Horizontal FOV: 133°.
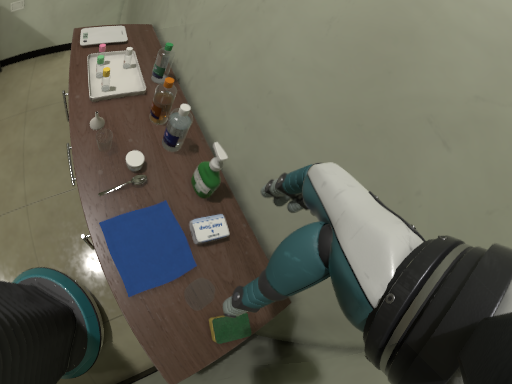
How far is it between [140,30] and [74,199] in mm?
1021

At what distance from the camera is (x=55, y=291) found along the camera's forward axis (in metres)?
0.609

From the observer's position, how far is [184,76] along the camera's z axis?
0.717 metres

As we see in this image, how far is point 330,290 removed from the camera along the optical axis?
490 millimetres

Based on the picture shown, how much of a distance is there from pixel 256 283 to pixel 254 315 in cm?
48.5

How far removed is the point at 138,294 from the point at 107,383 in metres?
1.006

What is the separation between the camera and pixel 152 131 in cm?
60.1

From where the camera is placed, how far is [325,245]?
0.300 feet

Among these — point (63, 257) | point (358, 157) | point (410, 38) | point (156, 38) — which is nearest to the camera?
point (410, 38)

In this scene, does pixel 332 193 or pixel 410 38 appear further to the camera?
pixel 410 38

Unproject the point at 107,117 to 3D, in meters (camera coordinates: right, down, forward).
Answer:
(-0.450, -0.226, 0.534)

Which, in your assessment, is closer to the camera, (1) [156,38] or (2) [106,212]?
(2) [106,212]

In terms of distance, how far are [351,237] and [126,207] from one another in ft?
1.756

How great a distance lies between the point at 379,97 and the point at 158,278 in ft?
1.883

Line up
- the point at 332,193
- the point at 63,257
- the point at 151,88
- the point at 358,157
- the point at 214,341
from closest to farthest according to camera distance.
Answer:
the point at 332,193
the point at 358,157
the point at 214,341
the point at 151,88
the point at 63,257

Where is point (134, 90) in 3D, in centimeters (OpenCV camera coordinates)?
(-41.7, -34.8, 61.9)

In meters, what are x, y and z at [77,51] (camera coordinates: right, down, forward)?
(-0.715, -0.563, 0.542)

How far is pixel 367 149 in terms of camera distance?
0.342 metres

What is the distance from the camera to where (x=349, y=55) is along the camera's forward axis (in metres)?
0.306

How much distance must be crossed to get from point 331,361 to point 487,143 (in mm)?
633

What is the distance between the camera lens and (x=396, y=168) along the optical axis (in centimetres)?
31.1

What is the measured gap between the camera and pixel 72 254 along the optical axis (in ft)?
2.930
